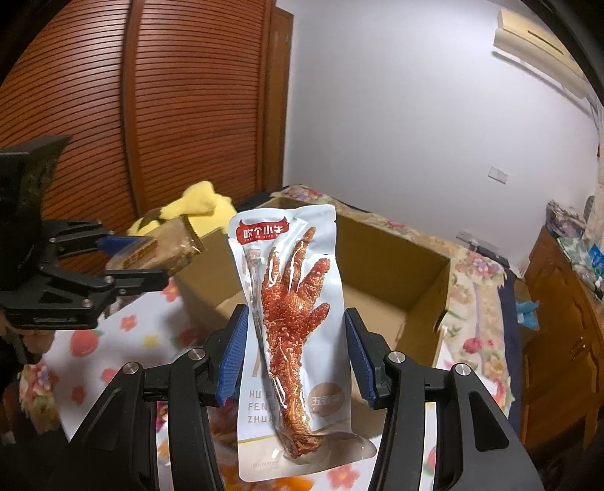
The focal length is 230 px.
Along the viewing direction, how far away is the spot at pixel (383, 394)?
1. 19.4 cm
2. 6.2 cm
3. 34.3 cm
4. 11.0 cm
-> 2
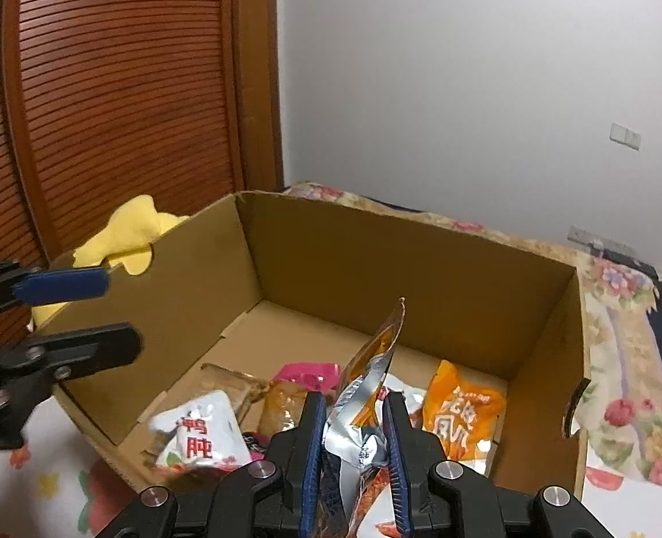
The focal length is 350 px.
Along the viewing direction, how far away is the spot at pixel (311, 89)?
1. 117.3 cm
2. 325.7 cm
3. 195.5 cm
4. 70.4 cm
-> 3
